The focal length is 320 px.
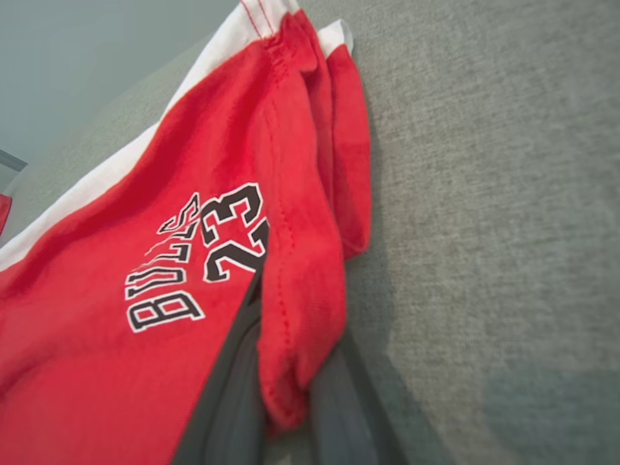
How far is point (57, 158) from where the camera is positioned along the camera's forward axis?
0.935ft

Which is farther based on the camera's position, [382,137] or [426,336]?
[382,137]

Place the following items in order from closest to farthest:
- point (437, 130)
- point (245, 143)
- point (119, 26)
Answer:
point (437, 130) → point (245, 143) → point (119, 26)

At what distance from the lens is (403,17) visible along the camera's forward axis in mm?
124

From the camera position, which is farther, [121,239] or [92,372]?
[121,239]

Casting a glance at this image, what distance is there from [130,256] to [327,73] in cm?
11.1

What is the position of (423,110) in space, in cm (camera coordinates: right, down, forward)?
(3.5, -3.8, 10.2)

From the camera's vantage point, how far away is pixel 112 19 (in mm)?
442

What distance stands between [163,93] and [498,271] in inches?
8.95

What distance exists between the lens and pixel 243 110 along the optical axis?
0.127 meters

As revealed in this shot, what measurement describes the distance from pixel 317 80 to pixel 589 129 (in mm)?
80

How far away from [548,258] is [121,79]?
66.4 centimetres

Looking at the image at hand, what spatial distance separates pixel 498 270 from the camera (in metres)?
0.077

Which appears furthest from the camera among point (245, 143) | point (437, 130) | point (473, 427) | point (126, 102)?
point (126, 102)

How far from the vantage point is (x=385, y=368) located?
0.080m

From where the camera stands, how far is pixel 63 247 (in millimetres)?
155

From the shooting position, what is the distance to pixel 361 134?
0.342 feet

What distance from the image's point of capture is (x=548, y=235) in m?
0.075

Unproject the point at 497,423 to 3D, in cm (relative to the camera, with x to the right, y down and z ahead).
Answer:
(3.8, 3.9, 6.7)

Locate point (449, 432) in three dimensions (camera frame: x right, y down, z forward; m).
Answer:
(0.030, 0.043, 0.070)

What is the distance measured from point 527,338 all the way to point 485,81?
0.233ft

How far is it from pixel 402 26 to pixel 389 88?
3.1 cm

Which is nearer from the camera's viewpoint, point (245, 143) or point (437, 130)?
point (437, 130)
